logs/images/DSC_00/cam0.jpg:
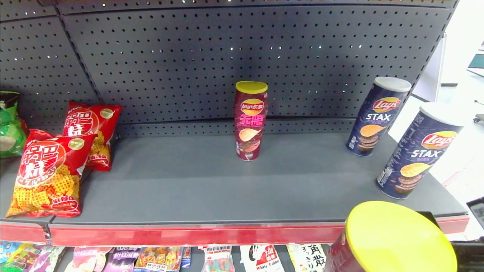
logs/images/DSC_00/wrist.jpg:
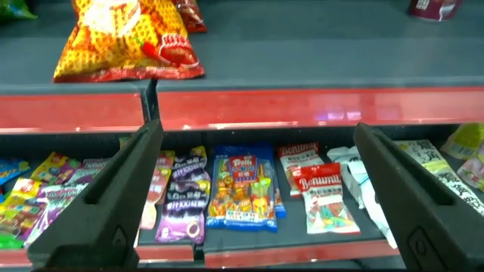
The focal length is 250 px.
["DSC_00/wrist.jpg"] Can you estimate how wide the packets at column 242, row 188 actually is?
It measures about 0.134 metres.
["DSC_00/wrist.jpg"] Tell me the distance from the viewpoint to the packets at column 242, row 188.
Roughly 0.526 metres.
